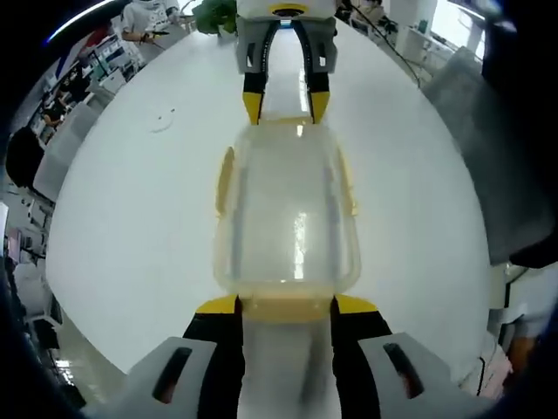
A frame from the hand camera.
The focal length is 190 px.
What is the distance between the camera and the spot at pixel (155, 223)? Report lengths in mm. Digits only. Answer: 202
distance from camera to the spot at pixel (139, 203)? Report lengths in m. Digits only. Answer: 0.215
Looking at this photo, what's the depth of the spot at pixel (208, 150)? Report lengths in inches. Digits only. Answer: 9.5
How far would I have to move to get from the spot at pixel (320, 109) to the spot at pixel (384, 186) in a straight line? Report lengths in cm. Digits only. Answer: 12.0
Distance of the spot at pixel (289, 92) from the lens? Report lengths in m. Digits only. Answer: 0.286
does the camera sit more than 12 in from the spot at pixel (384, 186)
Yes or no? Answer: No.
